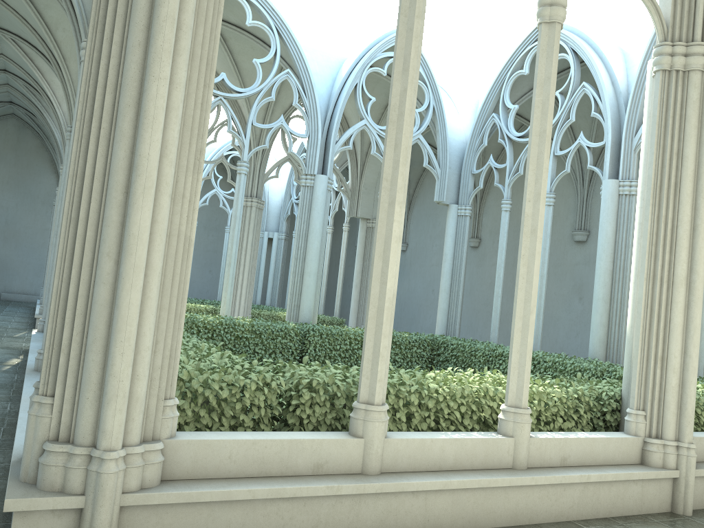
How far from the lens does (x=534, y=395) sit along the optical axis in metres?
5.23

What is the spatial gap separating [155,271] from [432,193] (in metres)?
20.9

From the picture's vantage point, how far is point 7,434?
5309 mm

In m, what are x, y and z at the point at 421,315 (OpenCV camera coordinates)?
(2.66, 1.98, 23.23)

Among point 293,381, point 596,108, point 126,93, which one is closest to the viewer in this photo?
point 126,93

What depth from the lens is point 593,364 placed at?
9484 mm

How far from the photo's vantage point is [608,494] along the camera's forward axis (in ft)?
15.7

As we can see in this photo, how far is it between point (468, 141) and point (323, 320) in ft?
24.0

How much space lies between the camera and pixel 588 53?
38.1 feet

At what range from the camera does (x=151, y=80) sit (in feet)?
10.5

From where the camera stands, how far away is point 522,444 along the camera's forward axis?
179 inches

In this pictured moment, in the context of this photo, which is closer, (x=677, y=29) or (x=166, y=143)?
(x=166, y=143)

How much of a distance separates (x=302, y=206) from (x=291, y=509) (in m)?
9.78

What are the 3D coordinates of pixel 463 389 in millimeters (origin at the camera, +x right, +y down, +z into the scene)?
(897, 1007, 4896)

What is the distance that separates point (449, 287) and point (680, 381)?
9.37m

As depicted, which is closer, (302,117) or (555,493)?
(555,493)

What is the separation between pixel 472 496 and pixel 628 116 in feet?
28.4

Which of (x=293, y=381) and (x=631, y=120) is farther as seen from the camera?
(x=631, y=120)

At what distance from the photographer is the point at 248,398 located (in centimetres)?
408

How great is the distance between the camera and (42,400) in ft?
10.4

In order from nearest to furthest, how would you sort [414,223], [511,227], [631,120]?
[631,120] < [511,227] < [414,223]

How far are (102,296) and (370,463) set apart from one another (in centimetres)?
199

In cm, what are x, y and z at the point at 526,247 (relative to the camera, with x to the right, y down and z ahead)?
(135, -13, 471)
